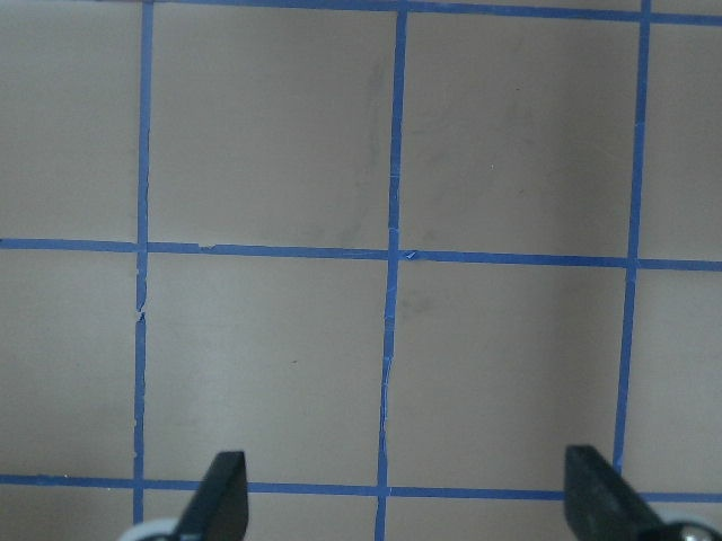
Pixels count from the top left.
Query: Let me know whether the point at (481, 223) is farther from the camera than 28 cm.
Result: yes
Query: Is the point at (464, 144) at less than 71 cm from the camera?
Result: yes
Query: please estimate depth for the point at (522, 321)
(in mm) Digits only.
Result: 517
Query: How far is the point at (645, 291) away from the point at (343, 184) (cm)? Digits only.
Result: 31.6
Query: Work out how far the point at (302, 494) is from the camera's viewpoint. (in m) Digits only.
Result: 0.523
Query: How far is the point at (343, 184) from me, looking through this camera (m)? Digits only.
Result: 0.506
